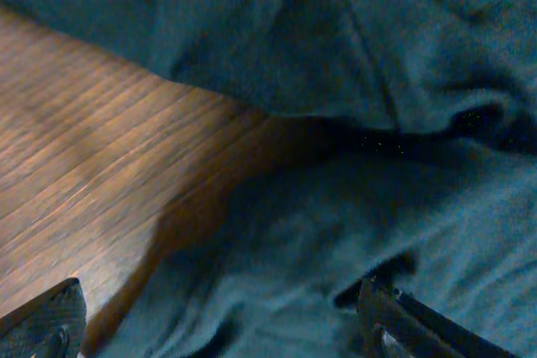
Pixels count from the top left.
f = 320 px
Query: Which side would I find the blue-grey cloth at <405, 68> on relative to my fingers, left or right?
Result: Right.
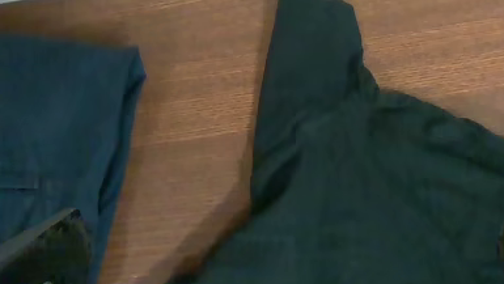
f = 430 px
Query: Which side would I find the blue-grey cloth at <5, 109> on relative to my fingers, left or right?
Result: Left.
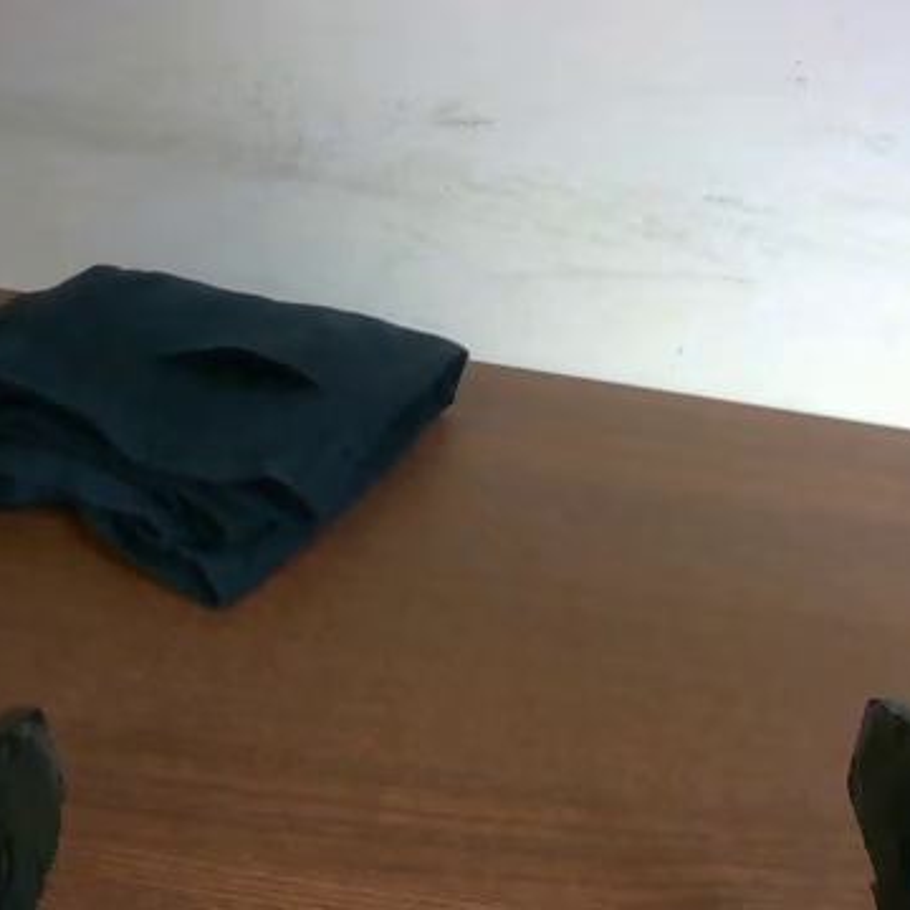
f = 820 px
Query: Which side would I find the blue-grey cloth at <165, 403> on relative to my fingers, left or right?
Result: Left.
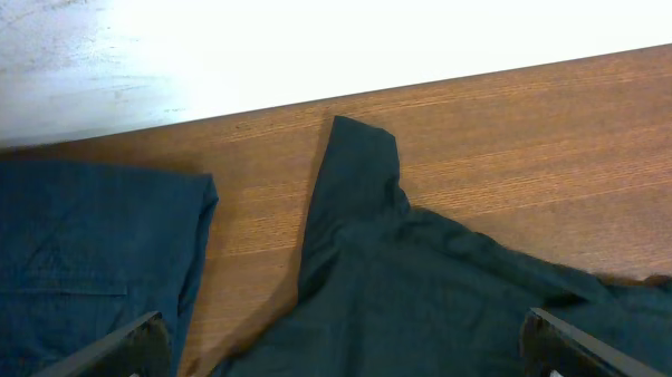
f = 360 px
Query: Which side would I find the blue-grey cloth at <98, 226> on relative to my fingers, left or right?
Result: Left.
